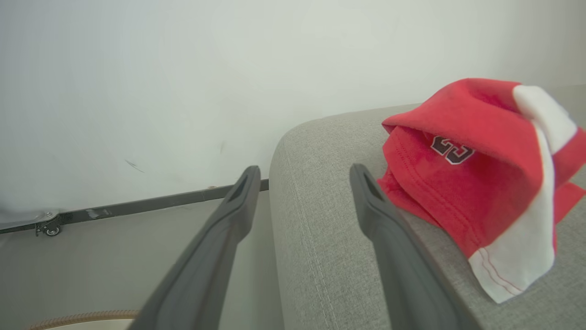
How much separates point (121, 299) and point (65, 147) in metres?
0.47

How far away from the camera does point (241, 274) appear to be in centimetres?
59.9

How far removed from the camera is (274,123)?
71.3 cm

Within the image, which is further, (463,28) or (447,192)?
(463,28)

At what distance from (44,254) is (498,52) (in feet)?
5.10

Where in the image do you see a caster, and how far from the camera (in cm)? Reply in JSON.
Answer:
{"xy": [50, 226], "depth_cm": 73.2}

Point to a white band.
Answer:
(530, 229)

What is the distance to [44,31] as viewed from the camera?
0.49 meters

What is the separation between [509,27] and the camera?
2.090ft

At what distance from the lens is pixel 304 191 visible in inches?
11.64

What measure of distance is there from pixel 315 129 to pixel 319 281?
275 mm

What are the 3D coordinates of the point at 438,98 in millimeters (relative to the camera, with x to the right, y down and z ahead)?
(117, -66, 181)

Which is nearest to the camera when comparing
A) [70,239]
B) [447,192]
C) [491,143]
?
[491,143]

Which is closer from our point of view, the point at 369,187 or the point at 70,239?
the point at 369,187

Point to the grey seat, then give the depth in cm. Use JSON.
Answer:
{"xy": [329, 257], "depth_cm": 21.7}

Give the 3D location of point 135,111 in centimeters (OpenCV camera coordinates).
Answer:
(-44.0, -19.3, 62.7)

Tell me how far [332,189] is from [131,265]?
66.6 cm

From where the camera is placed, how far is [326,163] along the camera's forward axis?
0.31 metres

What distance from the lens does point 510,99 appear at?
14.1cm

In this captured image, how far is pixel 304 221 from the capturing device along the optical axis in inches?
10.45
